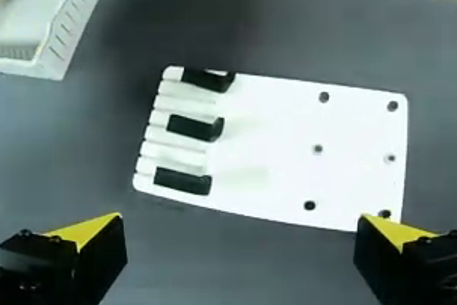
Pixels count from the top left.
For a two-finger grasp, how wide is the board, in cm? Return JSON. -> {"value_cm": 16}
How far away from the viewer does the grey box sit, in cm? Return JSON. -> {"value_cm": 52}
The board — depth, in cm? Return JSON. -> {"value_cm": 34}
